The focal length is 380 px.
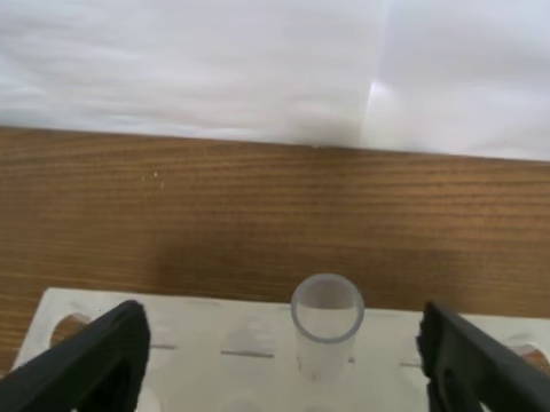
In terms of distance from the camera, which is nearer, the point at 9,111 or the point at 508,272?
the point at 508,272

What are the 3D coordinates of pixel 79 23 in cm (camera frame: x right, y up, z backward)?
(-11.8, 11.1, -22.9)

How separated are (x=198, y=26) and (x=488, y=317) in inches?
8.13

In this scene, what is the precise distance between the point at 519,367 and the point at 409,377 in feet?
0.195

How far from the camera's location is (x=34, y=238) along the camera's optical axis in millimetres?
262

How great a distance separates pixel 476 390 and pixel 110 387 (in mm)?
73

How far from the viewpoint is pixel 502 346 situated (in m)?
0.070

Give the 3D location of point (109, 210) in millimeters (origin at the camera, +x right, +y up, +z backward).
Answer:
(-118, -3, -270)

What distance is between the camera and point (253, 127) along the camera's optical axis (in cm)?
28.2

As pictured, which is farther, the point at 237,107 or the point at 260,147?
the point at 260,147

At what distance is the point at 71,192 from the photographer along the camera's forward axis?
281mm

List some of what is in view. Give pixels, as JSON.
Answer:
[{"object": "test tube", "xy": [327, 311]}]

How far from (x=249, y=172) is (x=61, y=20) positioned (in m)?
0.149

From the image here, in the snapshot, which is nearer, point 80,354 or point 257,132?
point 80,354

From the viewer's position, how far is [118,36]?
232mm

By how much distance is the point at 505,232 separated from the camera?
9.27 inches

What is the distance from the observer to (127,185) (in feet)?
0.919

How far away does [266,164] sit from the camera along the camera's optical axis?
280 mm
